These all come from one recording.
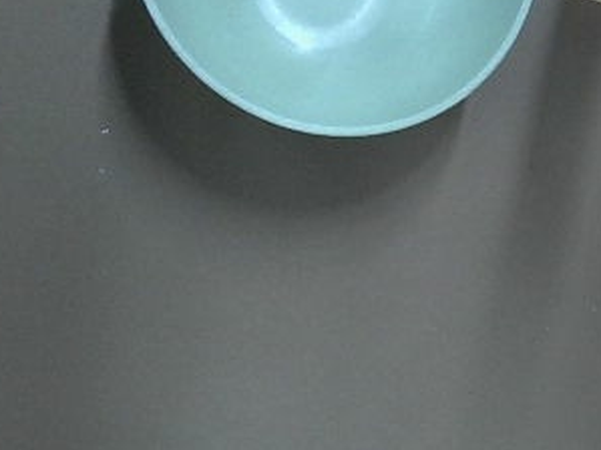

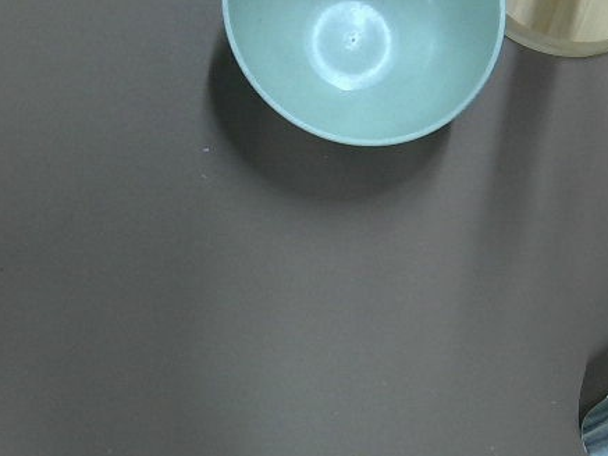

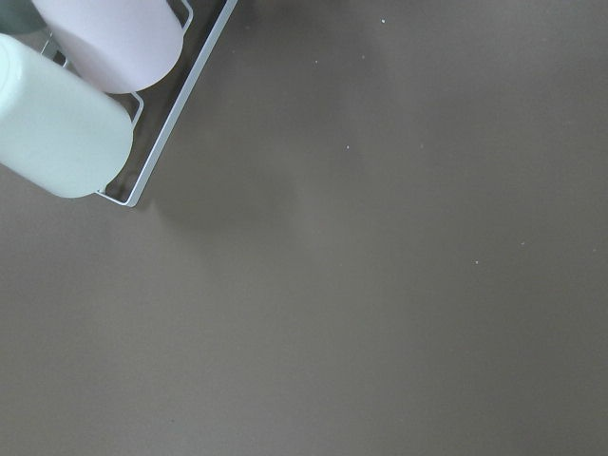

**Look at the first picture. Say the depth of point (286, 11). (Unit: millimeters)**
353

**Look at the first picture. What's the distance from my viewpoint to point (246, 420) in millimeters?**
350

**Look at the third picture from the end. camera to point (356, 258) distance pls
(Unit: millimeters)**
356

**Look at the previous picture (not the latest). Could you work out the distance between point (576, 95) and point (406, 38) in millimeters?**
106

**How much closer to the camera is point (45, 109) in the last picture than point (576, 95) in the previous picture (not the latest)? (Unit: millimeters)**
137

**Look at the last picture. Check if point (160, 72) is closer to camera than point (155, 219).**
Yes.

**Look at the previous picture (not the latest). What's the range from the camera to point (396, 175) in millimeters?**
357

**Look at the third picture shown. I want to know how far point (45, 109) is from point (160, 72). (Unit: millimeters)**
80

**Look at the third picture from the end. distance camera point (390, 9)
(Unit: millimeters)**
353

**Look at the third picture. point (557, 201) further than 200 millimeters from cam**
Yes.

